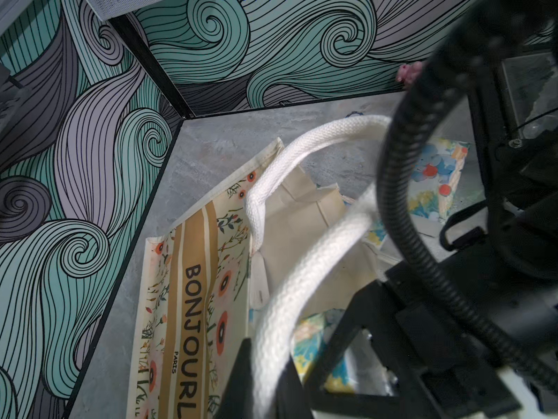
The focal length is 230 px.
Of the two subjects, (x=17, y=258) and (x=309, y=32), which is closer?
(x=17, y=258)

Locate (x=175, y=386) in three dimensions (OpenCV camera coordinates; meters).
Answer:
(-0.117, 0.186, 0.251)

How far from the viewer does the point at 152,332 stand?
300 millimetres

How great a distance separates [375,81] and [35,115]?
0.735 meters

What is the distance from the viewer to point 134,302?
0.490 m

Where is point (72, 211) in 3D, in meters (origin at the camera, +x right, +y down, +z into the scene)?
(-0.442, 0.004, 0.466)

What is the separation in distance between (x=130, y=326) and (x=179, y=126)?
54.4 cm

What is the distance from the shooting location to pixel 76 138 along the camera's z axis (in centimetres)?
47.3

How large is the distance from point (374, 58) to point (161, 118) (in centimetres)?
58.7

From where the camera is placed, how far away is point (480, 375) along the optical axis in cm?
10.9

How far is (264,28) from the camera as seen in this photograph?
20.95 inches

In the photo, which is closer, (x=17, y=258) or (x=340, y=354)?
(x=340, y=354)

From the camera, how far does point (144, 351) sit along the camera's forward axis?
297mm

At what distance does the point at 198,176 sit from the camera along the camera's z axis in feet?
1.960

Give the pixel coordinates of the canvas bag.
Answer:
[192, 290]

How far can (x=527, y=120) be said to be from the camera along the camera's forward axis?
43.6cm

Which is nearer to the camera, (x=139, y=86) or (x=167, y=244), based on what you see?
(x=167, y=244)

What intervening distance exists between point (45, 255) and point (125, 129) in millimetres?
323
